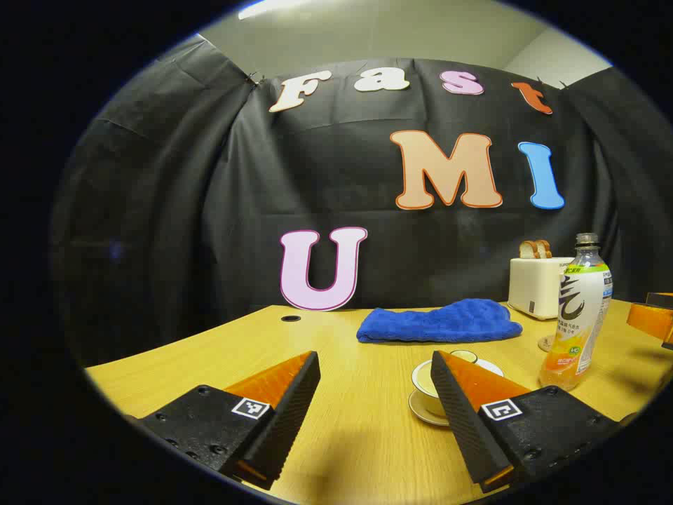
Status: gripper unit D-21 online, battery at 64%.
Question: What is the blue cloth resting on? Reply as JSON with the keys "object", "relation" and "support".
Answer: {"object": "blue cloth", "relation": "on", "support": "table"}

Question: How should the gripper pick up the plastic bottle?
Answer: Grip it gently around the body and keep it upright so it doesn't tip or get crushed.

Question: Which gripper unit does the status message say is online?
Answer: The status message says unit D-21 is online.

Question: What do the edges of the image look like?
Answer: The edges are dark and rounded off, as with a wide fisheye lens.

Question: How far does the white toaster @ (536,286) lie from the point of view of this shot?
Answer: 34.6 centimeters.

